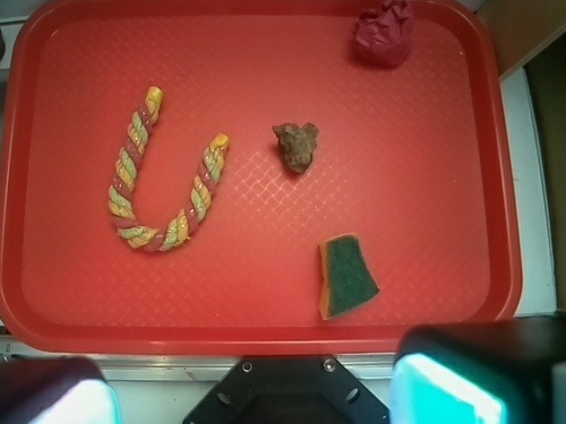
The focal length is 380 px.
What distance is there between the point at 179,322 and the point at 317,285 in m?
0.109

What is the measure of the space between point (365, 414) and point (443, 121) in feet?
0.787

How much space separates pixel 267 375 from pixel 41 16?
1.133 ft

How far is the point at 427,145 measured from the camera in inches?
12.46

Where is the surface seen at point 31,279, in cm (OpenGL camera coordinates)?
(-19.4, -5.2, -26.7)

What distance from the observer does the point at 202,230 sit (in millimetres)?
285

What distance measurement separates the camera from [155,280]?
276 millimetres

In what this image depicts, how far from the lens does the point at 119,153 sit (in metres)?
0.276

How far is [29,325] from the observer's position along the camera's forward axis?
0.253 metres

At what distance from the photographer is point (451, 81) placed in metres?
0.328

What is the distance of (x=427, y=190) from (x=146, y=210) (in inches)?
8.85

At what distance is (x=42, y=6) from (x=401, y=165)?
333 mm

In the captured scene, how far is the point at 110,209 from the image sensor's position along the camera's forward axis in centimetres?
27.1

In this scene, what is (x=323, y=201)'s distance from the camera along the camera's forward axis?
0.299 m

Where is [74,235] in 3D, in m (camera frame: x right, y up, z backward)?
(-0.161, -0.018, -0.275)

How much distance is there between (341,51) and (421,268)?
0.628 feet

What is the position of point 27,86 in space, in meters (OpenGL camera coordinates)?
(-0.209, 0.105, -0.288)

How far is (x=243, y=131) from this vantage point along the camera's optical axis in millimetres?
302
